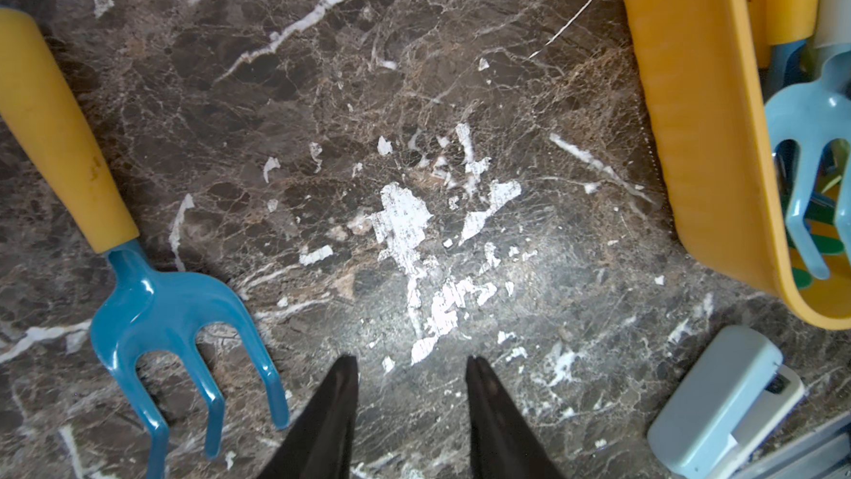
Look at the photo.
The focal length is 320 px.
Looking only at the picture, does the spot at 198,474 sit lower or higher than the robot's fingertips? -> In the picture, the spot at 198,474 appears lower than the robot's fingertips.
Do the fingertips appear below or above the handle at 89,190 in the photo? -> The fingertips appear below the handle at 89,190 in the photo.
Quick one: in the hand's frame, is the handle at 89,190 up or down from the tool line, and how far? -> Move 0.9 inches up.
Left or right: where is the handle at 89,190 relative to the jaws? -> That's left.
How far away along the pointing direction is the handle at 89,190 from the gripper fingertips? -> That'd be 2.6 inches.
